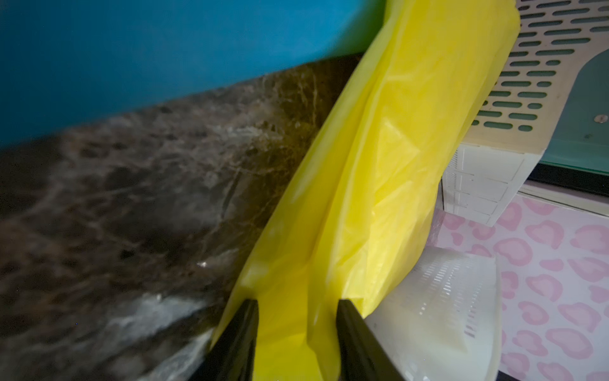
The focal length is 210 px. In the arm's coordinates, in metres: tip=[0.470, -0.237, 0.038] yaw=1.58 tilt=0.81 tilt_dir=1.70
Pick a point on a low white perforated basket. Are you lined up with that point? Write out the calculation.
Low white perforated basket: at (434, 324)
Spot straight below the gripper: (299, 310)
Offset right in the picture ≈ 0.160 m
Offset up in the picture ≈ -0.122 m
Picture right, in the arm's axes = (cos(yaw), sin(yaw)) = (cos(1.58), sin(1.58)) = (-0.009, 1.000)
Picture up, in the arm's axes = (-sin(yaw), cos(yaw)) = (-1.000, -0.009)
Move = offset right · picture right + offset up · picture up = 0.160 · (-0.009, 1.000) + (-0.122) · (-1.000, -0.009) = (0.121, 0.161) m
Goal = tip + move = (0.470, -0.237) + (0.121, 0.161) = (0.591, -0.076) m
Distance to move = √(0.121² + 0.161²) = 0.201 m
Lined up (within 0.02 m)? 0.201 ≥ 0.02, so no
